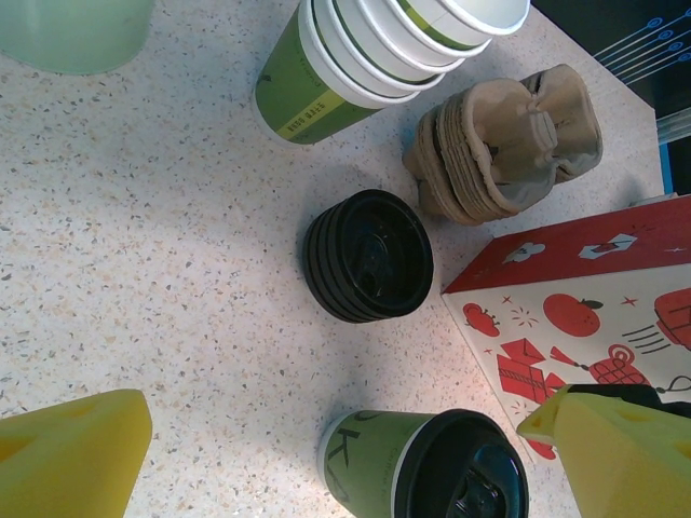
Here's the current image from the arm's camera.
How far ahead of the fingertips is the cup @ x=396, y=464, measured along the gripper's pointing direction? 0.08 meters along the approach axis.
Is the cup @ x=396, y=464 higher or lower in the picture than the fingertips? The cup @ x=396, y=464 is lower in the picture.
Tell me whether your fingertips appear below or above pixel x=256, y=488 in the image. In the image, the fingertips are above pixel x=256, y=488.
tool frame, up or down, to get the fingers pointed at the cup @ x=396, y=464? You'd move down.
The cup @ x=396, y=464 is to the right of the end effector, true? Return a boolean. True
